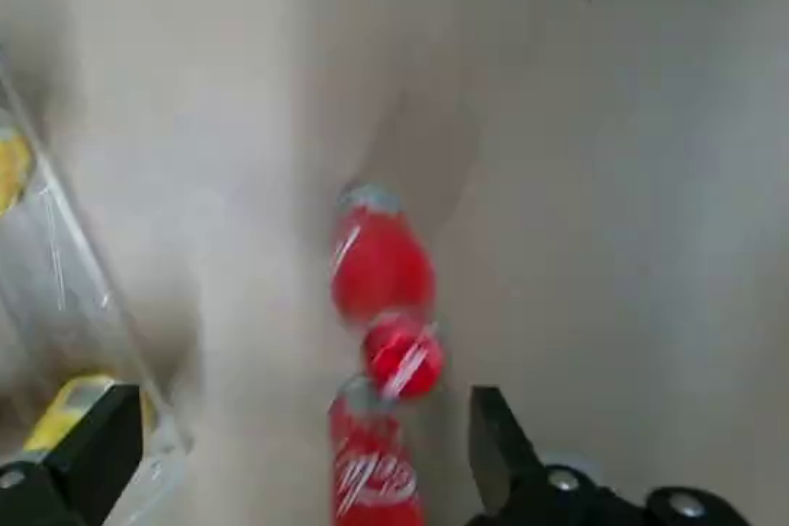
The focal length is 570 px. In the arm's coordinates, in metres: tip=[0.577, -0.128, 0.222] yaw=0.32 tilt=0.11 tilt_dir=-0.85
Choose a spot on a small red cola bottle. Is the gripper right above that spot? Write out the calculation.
Small red cola bottle: pixel (376, 502)
Where the gripper would land: (317, 213)
Offset right in the picture ≈ 0.030 m
Offset up in the picture ≈ -0.135 m
Picture right, in the arm's axes = (cos(yaw), sin(yaw)) = (cos(0.32), sin(0.32)) = (0.949, 0.315)
Picture up, in the arm's axes = (-sin(yaw), cos(yaw)) = (-0.315, 0.949)
Move = offset right * picture right + offset up * picture up = 0.030 * (0.949, 0.315) + (-0.135) * (-0.315, 0.949) = (0.071, -0.119) m
Target = tip + move = (0.577, -0.128) + (0.071, -0.119) = (0.648, -0.247) m
Distance to move = sqrt(0.071^2 + (-0.119)^2) = 0.139 m
Lined up (within 0.02 m)? 0.139 >= 0.02, so no
